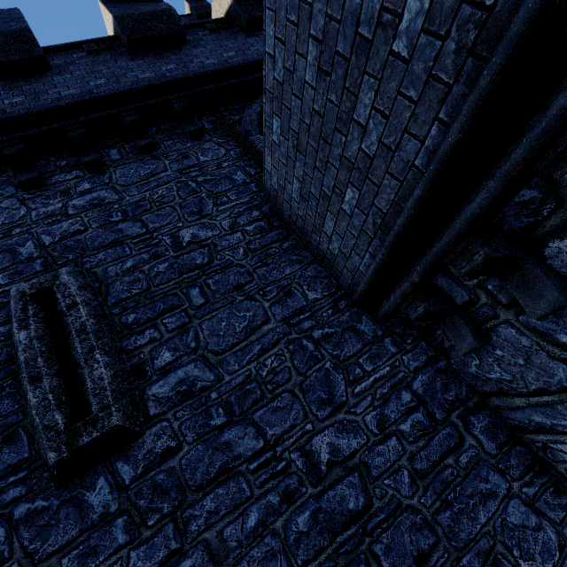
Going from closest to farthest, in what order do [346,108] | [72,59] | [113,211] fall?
[346,108] < [113,211] < [72,59]

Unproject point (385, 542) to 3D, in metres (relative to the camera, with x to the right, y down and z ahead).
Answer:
(1.00, 2.53, 2.77)

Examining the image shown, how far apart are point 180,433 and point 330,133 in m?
3.60

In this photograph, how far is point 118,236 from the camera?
4.44 meters

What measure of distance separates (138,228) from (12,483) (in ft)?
11.1

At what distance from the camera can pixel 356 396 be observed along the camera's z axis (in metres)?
3.45

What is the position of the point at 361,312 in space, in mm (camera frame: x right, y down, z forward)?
(1101, 409, 4027)

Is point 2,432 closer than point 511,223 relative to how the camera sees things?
No

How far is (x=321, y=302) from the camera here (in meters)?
4.07

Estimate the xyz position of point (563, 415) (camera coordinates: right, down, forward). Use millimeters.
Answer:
(2698, 1278, 2736)

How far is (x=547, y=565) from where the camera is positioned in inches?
108

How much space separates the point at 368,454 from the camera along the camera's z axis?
124 inches

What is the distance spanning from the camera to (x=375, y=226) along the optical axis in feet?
9.82

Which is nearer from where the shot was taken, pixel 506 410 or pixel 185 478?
pixel 185 478

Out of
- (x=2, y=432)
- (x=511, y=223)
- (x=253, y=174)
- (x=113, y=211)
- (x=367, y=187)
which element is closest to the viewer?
(x=511, y=223)

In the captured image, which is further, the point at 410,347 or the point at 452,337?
the point at 410,347

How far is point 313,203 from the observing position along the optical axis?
12.5 ft

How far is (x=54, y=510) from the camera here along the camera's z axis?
274 cm

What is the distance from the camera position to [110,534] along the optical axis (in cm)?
268

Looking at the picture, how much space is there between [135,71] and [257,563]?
8.50m

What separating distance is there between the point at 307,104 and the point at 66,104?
5.04 m

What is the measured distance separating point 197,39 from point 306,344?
804cm

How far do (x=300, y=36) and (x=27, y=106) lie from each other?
220 inches
